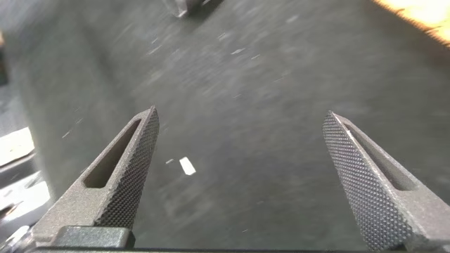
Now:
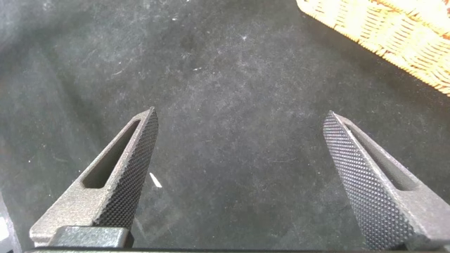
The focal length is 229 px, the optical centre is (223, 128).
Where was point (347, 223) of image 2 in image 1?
hidden
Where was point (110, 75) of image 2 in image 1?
[145, 53]
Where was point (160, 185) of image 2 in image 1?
[191, 173]
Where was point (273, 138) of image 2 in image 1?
[316, 133]
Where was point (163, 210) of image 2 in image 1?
[194, 197]
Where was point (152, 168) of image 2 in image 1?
[185, 153]
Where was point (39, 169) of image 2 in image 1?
[74, 143]
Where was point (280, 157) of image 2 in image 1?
[323, 154]
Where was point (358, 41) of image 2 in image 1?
[429, 29]
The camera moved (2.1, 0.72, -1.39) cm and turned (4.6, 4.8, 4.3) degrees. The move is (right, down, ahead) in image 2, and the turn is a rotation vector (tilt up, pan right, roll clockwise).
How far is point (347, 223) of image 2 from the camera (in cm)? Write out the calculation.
In image 1: hidden, so can't triangulate
Depth by eye ~ 20.9 cm
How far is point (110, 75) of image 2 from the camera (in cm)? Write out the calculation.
In image 1: (145, 53)
Lens distortion: small
Corrected for the turn = (145, 53) rotated by (-4.6, -4.8, -4.3) degrees = (120, 78)
Parallax in x = 120 - 110 = 10 px
Pixels from centre = 120 - 223 = -103 px
Depth = (focal length * move right - pixels from centre * move ahead) / parallax = (229 * 2.1 - (-103) * (-1.39)) / 10 = (480.9 - 143.17) / 10 = 337.73 / 10 = 33.8 cm
